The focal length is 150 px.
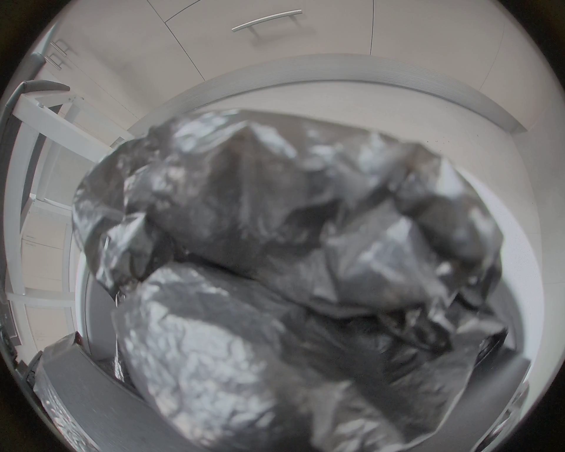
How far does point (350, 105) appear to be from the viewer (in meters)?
0.31

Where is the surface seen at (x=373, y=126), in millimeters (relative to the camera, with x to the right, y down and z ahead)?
(211, -233, 281)

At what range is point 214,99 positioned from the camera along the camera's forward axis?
433mm

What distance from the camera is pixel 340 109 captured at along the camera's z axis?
0.31m

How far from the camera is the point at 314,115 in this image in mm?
323

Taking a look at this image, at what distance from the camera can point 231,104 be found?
41.2 centimetres

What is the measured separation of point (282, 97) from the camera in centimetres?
36.5

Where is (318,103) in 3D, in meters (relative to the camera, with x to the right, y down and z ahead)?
(0.096, -0.327, 0.330)

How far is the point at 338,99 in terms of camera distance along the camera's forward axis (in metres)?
0.32

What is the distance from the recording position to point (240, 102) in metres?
0.40

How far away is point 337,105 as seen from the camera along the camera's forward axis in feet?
1.04
